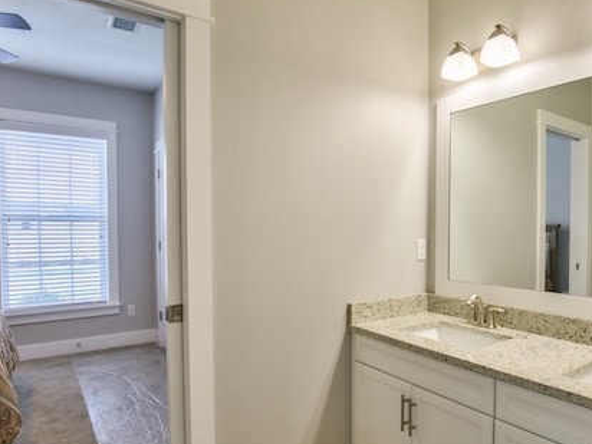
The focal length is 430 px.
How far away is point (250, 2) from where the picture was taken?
185 centimetres

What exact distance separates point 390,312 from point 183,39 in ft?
5.04

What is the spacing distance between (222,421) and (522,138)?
72.6 inches

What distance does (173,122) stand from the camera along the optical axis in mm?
1735

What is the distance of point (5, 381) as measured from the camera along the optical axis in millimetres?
2651

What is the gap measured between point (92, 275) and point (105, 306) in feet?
1.18

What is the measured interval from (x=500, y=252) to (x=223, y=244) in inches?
52.1

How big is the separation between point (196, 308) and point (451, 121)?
1.59 metres

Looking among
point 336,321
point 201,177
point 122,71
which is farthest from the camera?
point 122,71

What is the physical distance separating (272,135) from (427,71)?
1.07 meters

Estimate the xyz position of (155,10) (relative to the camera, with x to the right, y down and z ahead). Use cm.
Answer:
(-49, -76, 167)

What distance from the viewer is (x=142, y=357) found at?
448cm

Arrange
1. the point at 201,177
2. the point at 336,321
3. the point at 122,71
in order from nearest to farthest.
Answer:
1. the point at 201,177
2. the point at 336,321
3. the point at 122,71

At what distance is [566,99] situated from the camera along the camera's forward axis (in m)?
1.71

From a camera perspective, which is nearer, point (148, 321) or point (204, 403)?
point (204, 403)

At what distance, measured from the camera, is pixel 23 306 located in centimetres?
448

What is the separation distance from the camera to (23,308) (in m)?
4.47

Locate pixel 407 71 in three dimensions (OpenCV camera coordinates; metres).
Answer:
(0.61, -0.81, 2.27)

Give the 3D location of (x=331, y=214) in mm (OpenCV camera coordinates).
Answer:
(177, -32, 2029)

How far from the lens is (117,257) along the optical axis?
4901mm

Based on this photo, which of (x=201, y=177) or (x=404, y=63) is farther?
(x=404, y=63)

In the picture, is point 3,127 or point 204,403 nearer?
point 204,403

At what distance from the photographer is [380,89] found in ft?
7.14
